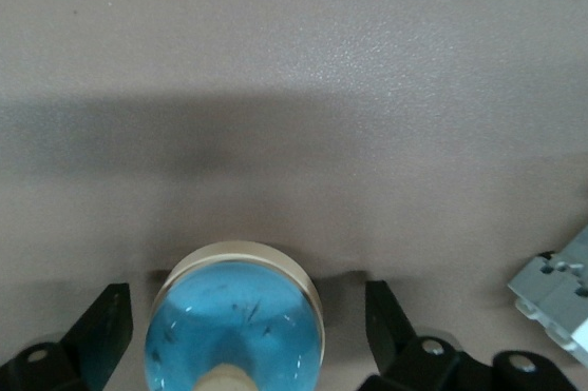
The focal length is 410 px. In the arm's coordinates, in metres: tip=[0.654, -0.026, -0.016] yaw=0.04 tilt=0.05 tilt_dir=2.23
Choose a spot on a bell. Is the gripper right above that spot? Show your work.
Bell: pixel (235, 330)
Spot straight below the gripper: (247, 290)
Error right in the image ≈ 0.001 m
Error up in the image ≈ 0.007 m (as if seen from straight overhead; perspective puts the point's pixel below the landing spot)
Image right, in the arm's axes = (cos(yaw), sin(yaw)) = (cos(0.04), sin(0.04)) = (0.999, 0.040)
Image up, in the arm's axes = (-sin(yaw), cos(yaw)) = (-0.040, 0.999)
Move = error right * image right + error up * image up = 0.001 * (0.999, 0.040) + 0.007 * (-0.040, 0.999) = (0.001, 0.007) m
Goal = tip + move = (0.654, -0.026) + (0.001, 0.007) = (0.655, -0.019) m
Length of the move = sqrt(0.001^2 + 0.007^2) = 0.007 m
Lined up (within 0.02 m)? 0.007 < 0.02, so yes
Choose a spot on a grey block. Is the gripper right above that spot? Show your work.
Grey block: pixel (568, 293)
Spot straight below the gripper: (247, 290)
Error right in the image ≈ 0.106 m
Error up in the image ≈ 0.013 m
Image right, in the arm's axes = (cos(yaw), sin(yaw)) = (cos(0.04), sin(0.04)) = (0.999, 0.040)
Image up, in the arm's axes = (-sin(yaw), cos(yaw)) = (-0.040, 0.999)
Move = error right * image right + error up * image up = 0.106 * (0.999, 0.040) + 0.013 * (-0.040, 0.999) = (0.105, 0.017) m
Goal = tip + move = (0.654, -0.026) + (0.105, 0.017) = (0.759, -0.009) m
Length of the move = sqrt(0.105^2 + 0.017^2) = 0.106 m
Lined up (within 0.02 m)? 0.106 >= 0.02, so no
